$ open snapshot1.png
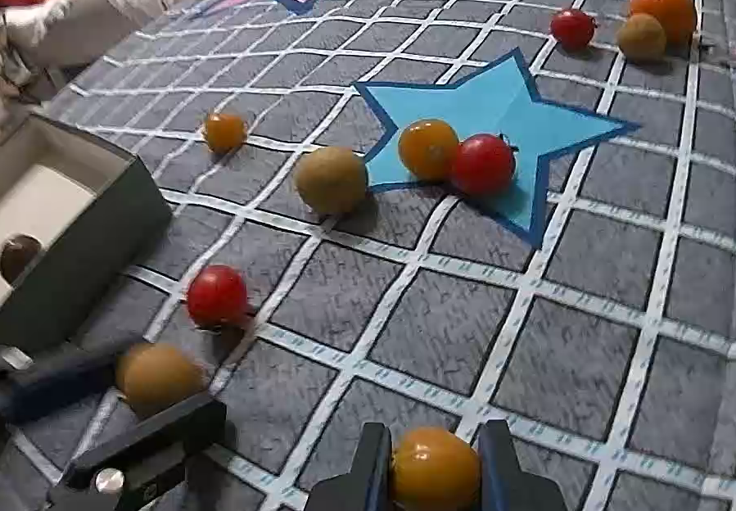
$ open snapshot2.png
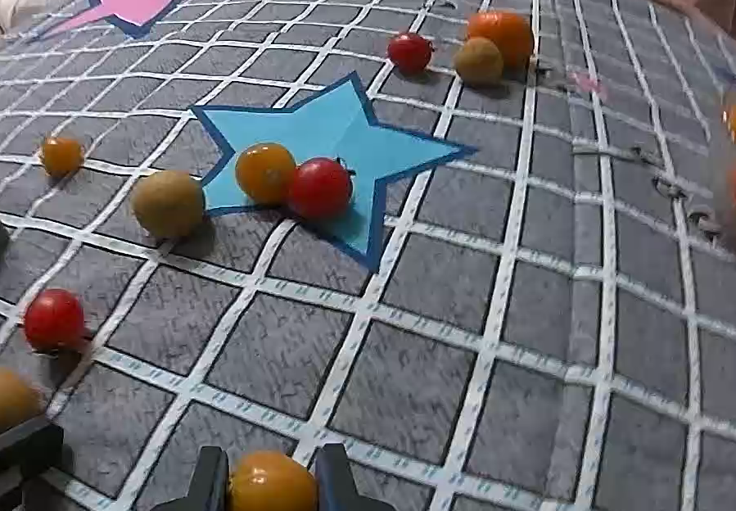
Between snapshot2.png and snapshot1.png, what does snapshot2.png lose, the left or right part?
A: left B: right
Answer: A
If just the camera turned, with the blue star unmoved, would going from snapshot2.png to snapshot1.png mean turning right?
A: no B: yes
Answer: A
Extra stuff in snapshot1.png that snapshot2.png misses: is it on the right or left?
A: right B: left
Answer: B
